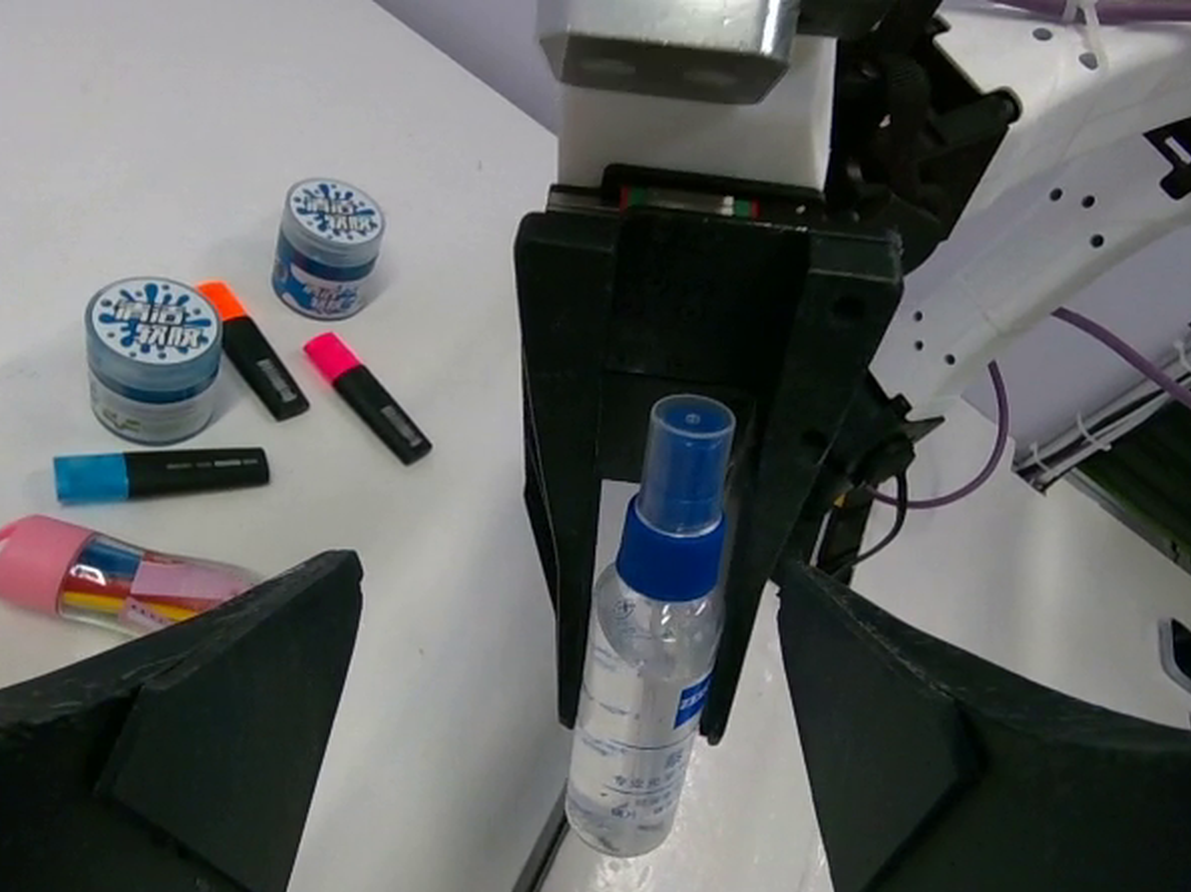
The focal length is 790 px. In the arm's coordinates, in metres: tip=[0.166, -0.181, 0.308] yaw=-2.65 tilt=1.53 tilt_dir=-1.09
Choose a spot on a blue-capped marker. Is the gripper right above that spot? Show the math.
Blue-capped marker: at (89, 480)
Going straight down, the gripper lands at: (314, 872)
Offset right in the image ≈ -0.154 m
Offset up in the image ≈ 0.168 m
Image right, in the arm's axes = (cos(yaw), sin(yaw)) = (cos(-2.65), sin(-2.65)) = (-0.882, -0.472)
Image up, in the arm's axes = (-sin(yaw), cos(yaw)) = (0.472, -0.882)
Move = offset right × image right + offset up × image up = -0.154 × (-0.882, -0.472) + 0.168 × (0.472, -0.882) = (0.215, -0.075) m
Goal = tip + move = (0.166, -0.181) + (0.215, -0.075) = (0.381, -0.256) m
Distance to move = √(0.215² + (-0.075)²) = 0.228 m
Lined up (within 0.02 m)? 0.228 ≥ 0.02, so no
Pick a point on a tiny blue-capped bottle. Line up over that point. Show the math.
Tiny blue-capped bottle: at (656, 606)
Going straight down, the gripper lands at: (314, 872)
Offset right in the image ≈ 0.027 m
Offset up in the image ≈ 0.007 m
Image right, in the arm's axes = (cos(yaw), sin(yaw)) = (cos(-2.65), sin(-2.65)) = (-0.882, -0.472)
Image up, in the arm's axes = (-sin(yaw), cos(yaw)) = (0.472, -0.882)
Move = offset right × image right + offset up × image up = 0.027 × (-0.882, -0.472) + 0.007 × (0.472, -0.882) = (-0.021, -0.019) m
Goal = tip + move = (0.166, -0.181) + (-0.021, -0.019) = (0.145, -0.200) m
Distance to move = √((-0.021)² + (-0.019)²) = 0.028 m
Lined up already (within 0.02 m)? 0.028 ≥ 0.02, so no
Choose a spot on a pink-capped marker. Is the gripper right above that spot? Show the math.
Pink-capped marker: at (329, 355)
Going straight down, the gripper lands at: (314, 872)
Offset right in the image ≈ -0.060 m
Offset up in the image ≈ 0.302 m
Image right, in the arm's axes = (cos(yaw), sin(yaw)) = (cos(-2.65), sin(-2.65)) = (-0.882, -0.472)
Image up, in the arm's axes = (-sin(yaw), cos(yaw)) = (0.472, -0.882)
Move = offset right × image right + offset up × image up = -0.060 × (-0.882, -0.472) + 0.302 × (0.472, -0.882) = (0.195, -0.238) m
Goal = tip + move = (0.166, -0.181) + (0.195, -0.238) = (0.361, -0.419) m
Distance to move = √(0.195² + (-0.238)²) = 0.308 m
Lined up (within 0.02 m)? 0.308 ≥ 0.02, so no
